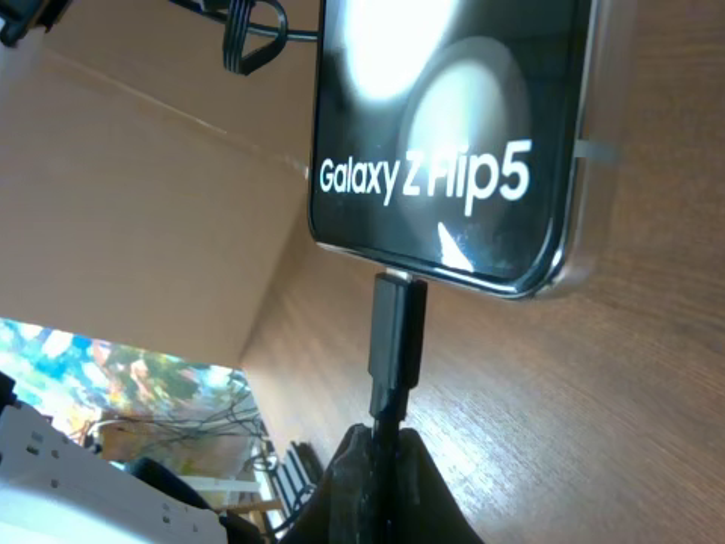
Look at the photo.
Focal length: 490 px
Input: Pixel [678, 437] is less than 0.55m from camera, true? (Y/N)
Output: Y
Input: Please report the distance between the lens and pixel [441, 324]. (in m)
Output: 0.480m
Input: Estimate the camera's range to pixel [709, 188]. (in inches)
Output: 11.7in
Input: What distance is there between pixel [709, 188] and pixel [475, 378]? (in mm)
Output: 228mm
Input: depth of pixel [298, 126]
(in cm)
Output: 85.9cm
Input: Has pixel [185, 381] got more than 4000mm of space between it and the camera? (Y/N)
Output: N
